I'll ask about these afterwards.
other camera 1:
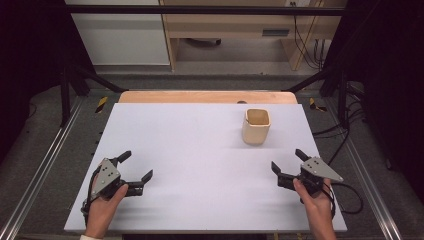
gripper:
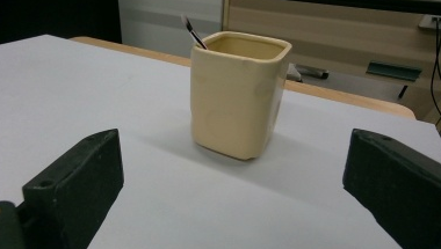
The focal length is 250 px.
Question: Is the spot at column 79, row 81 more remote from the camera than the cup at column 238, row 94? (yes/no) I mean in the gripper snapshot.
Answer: Yes.

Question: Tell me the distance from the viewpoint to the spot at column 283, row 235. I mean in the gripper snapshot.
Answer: 19.3 cm.

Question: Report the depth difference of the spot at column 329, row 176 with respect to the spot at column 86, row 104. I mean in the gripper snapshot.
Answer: -8.7 cm.

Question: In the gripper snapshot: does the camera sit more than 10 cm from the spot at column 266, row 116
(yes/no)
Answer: Yes.

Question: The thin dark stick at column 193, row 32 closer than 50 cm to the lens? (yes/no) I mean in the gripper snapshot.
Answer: Yes.

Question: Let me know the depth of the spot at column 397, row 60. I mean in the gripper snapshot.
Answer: 120.9 cm.

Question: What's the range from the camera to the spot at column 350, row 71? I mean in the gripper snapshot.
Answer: 132.5 cm.

